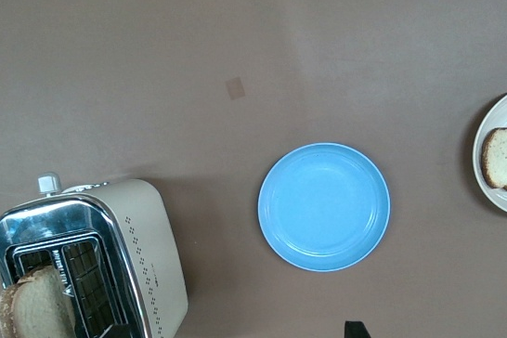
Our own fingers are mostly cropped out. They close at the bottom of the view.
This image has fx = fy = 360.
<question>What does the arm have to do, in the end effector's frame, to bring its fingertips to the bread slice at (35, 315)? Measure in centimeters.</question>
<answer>23.7 centimeters left; 9.0 centimeters down; 21.6 centimeters forward</answer>
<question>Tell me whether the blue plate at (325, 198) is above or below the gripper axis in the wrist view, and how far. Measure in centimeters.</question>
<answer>2.0 centimeters up</answer>
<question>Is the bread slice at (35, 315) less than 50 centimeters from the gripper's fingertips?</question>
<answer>Yes</answer>
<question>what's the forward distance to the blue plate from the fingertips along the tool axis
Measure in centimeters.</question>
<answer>39.4 centimeters</answer>
